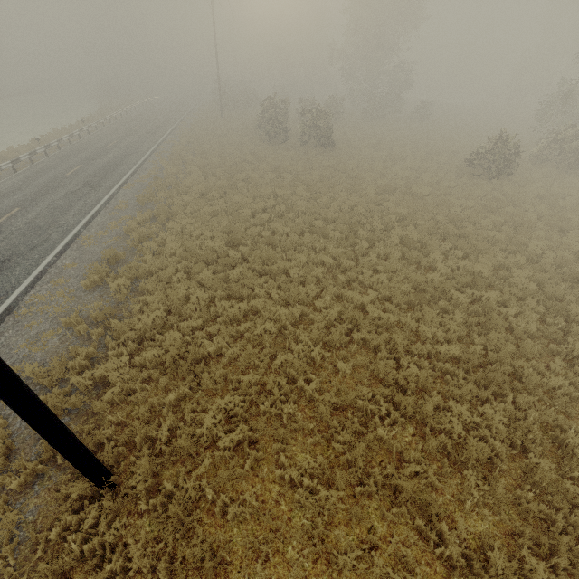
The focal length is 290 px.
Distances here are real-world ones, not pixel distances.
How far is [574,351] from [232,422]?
9206 millimetres

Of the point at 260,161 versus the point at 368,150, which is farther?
the point at 368,150

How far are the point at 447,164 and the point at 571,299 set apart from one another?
16.6 meters

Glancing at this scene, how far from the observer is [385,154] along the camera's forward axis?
23188 mm

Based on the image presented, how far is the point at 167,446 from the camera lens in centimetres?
622

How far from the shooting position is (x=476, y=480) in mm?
5359

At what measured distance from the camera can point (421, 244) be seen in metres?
12.5

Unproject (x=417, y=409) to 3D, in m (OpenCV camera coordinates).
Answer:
(2.87, 2.69, 6.49)

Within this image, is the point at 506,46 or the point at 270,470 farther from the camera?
the point at 506,46

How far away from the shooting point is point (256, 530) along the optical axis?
16.8 ft

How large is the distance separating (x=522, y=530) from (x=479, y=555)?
0.92 meters

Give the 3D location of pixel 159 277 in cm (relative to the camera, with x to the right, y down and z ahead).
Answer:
(-468, -44, 1043)

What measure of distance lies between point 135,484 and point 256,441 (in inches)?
92.4

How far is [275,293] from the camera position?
10242 millimetres

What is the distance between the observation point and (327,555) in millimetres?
4879

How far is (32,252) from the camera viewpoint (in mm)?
11414

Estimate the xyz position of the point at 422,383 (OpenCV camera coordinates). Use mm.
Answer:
(3330, 2353, 7273)

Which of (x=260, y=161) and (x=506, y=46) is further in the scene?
(x=506, y=46)

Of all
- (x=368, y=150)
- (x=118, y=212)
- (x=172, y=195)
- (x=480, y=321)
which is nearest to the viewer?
(x=480, y=321)

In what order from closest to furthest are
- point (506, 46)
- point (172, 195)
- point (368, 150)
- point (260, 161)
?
point (172, 195)
point (260, 161)
point (368, 150)
point (506, 46)

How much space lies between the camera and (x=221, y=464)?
5.95 meters

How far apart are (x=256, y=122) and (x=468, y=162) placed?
19.8 metres
